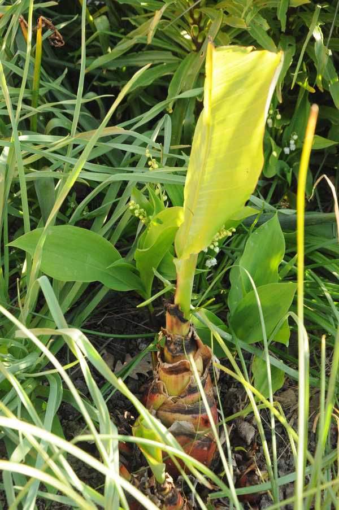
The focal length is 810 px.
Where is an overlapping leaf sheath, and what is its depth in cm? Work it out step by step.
Pixel: (183, 393)
Opposite edges: (171, 305), (195, 457)
Apparent span = sqrt((195 - 171)^2 + (457 - 305)^2) = 154 px
Real span: about 17.0 cm
Distance from the camera = focal length * real span / apparent span = 810 * 17.0 / 154 = 89.4 cm
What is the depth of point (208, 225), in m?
0.741
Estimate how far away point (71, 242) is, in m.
0.973
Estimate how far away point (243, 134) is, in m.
0.684
